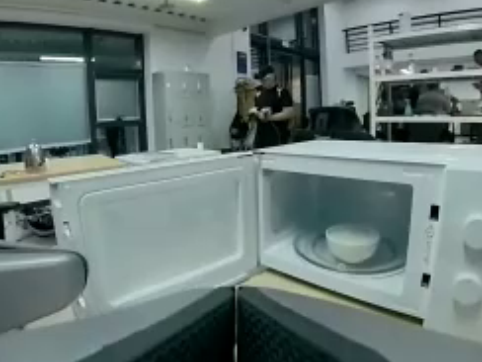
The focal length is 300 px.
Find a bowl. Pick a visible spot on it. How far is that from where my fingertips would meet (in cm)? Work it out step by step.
Where the fingertips would meet: pixel (220, 282), depth: about 10.7 cm
Bowl: pixel (352, 242), depth: about 50.1 cm
Forward = object depth - fingertip depth = 50.1 - 10.7 = 39.4 cm
Right of the fingertips: about 21.0 cm
Down from the fingertips: about 12.7 cm
Straight-line distance = sqrt(forward^2 + right^2 + down^2) = sqrt(39.4^2 + 21.0^2 + 12.7^2) = 46.4 cm
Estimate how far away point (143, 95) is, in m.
4.866
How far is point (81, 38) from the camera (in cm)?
418.7
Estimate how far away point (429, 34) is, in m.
2.514
